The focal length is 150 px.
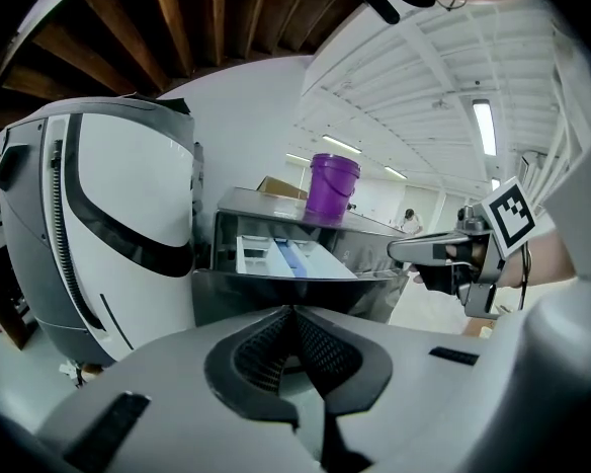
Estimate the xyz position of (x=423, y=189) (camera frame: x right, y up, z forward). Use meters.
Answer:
(4.884, 1.708, 4.683)

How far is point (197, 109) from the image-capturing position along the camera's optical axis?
1.006m

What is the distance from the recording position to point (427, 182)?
14.133 feet

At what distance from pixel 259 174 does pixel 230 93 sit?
0.898 m

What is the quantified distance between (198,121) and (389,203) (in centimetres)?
687.5

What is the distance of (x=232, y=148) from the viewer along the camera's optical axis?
131.8 centimetres

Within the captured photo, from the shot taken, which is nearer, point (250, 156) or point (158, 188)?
point (158, 188)

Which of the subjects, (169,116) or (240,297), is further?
(169,116)

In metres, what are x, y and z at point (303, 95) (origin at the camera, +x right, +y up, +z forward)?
(0.139, 2.254, 1.892)

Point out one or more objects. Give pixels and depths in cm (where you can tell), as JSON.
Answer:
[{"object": "tall white appliance", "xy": [107, 222]}, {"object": "panel", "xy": [291, 291], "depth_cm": 11.9}]

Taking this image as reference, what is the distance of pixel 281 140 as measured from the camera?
149.6 cm

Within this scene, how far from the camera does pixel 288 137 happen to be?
1.511 m

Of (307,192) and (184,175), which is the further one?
(307,192)

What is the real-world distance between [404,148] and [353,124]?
1.427m

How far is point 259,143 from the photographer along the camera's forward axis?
4.629 ft

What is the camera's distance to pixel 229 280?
0.104 m

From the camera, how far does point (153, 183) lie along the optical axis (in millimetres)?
273

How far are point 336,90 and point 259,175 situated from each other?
1996 mm
